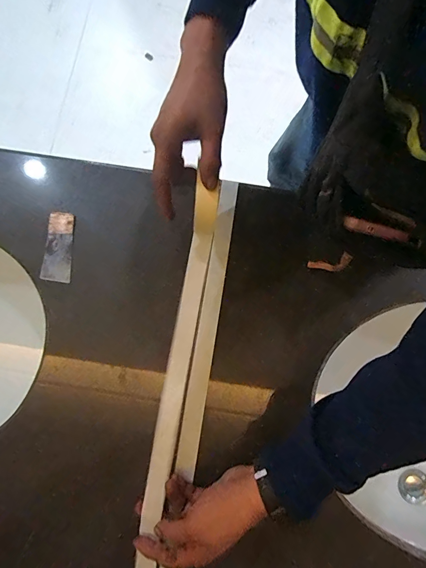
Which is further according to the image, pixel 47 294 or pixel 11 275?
pixel 11 275

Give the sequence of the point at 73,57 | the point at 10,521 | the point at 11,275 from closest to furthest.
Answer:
the point at 10,521 < the point at 11,275 < the point at 73,57

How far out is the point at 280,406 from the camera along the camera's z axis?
1.459ft

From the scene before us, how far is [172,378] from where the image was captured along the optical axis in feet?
1.420

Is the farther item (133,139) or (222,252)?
(133,139)

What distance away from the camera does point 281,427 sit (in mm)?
438

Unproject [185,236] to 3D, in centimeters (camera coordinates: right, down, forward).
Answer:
(-3.9, -6.7, 49.1)

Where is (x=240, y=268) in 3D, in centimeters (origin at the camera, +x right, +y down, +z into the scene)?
(3.8, -2.2, 48.1)

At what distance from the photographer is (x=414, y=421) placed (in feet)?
0.986

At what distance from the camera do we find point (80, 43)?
1496mm

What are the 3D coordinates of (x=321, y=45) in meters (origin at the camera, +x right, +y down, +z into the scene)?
(0.098, -0.213, 0.313)

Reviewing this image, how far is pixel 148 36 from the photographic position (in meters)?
1.634

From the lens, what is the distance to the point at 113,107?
1.549 meters

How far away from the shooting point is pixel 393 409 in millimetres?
313

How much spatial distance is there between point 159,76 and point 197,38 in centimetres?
154.7

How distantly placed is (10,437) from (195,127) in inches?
16.92

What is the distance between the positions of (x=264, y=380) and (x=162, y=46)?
5.822 feet

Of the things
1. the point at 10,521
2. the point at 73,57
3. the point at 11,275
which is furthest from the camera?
the point at 73,57

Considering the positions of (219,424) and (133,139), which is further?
(133,139)

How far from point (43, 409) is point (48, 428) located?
0.082ft

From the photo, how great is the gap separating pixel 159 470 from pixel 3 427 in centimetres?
20.6

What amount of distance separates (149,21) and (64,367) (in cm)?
179.3

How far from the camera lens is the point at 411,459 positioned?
299 mm
